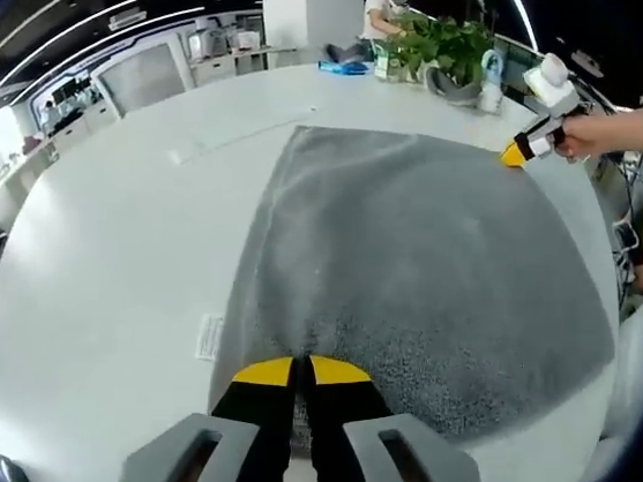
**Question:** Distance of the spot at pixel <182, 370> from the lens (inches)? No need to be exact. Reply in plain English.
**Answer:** Estimated at 4 inches.

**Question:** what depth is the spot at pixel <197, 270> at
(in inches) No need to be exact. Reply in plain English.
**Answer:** It's 6 inches away.

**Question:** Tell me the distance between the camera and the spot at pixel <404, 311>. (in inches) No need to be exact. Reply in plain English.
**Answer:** 5 inches.

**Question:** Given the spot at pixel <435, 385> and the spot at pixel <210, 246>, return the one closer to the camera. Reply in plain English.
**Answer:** The spot at pixel <435, 385> is nearer.

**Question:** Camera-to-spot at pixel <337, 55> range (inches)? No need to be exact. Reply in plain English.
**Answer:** About 27 inches.

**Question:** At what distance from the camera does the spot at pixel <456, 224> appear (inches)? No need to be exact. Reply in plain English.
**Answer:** Close to 7 inches.

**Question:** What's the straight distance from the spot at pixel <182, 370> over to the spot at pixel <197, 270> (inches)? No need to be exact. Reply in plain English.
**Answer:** Estimated: 3 inches.

